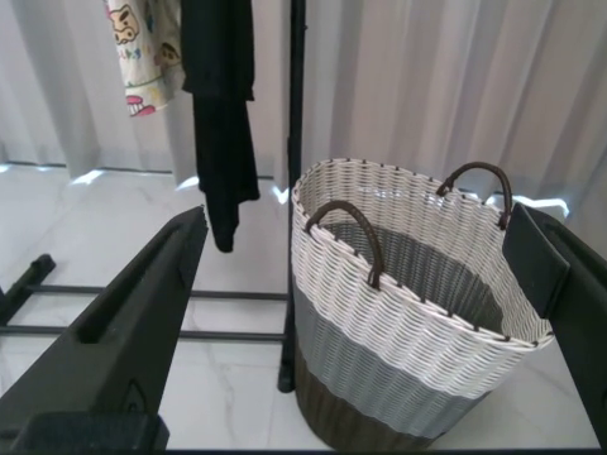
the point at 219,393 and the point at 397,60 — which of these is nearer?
the point at 219,393

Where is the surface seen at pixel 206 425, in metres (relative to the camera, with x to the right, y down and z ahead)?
(-0.195, 0.400, 0.830)

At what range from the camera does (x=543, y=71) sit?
4.521 ft

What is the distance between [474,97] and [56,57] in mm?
1466

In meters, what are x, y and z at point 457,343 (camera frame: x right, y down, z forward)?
(0.190, 0.143, 0.492)

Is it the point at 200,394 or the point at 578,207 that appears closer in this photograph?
the point at 200,394

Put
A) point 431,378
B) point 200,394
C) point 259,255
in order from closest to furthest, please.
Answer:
point 431,378
point 200,394
point 259,255

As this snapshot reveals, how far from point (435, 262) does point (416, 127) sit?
33.09 inches

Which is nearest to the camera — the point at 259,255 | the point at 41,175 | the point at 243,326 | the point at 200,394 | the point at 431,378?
the point at 431,378

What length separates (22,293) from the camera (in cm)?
109.0

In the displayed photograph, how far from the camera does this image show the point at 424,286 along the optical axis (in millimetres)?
869

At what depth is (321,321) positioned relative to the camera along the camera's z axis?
66.4cm

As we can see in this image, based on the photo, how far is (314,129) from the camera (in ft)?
4.93

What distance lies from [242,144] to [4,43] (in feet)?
3.97

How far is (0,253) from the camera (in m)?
1.24

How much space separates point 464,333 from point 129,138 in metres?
1.52

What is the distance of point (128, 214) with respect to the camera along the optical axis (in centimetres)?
144.8

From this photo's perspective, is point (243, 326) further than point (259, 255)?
No

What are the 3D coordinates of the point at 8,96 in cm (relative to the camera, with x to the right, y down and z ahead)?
(-107.2, -47.7, 152.4)

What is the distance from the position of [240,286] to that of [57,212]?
2.448 ft

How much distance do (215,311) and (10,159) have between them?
1220 millimetres

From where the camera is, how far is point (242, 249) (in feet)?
4.30

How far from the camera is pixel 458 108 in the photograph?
146.3 centimetres
